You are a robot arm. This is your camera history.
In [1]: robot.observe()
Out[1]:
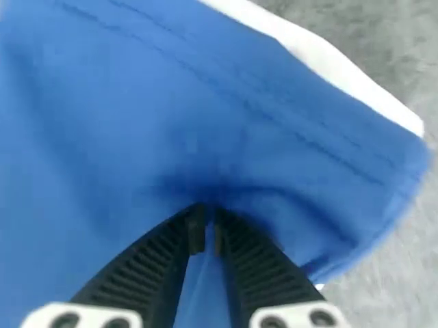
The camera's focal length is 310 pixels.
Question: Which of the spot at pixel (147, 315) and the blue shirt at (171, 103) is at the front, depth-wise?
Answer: The spot at pixel (147, 315).

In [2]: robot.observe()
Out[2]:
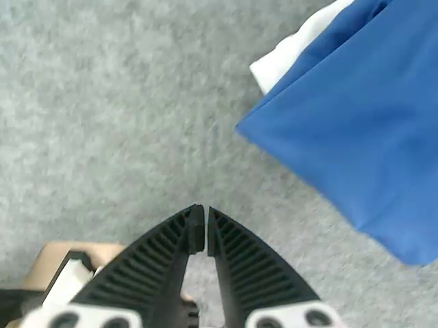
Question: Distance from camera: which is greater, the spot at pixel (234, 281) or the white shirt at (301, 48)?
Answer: The white shirt at (301, 48).

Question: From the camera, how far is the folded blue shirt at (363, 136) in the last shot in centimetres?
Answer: 17.6 cm.

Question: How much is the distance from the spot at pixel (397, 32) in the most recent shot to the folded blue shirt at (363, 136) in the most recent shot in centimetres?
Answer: 5.6 cm.

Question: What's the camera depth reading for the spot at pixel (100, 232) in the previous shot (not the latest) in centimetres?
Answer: 13.9 cm.

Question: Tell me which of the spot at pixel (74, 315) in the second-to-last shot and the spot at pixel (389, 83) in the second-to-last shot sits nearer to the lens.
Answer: The spot at pixel (74, 315) in the second-to-last shot.

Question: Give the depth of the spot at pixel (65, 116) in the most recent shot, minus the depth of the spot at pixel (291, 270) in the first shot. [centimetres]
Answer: 11.4 cm.

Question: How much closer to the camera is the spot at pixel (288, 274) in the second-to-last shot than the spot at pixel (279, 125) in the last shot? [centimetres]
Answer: 8.0 cm.

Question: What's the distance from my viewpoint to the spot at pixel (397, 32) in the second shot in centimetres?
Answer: 14.2 cm.

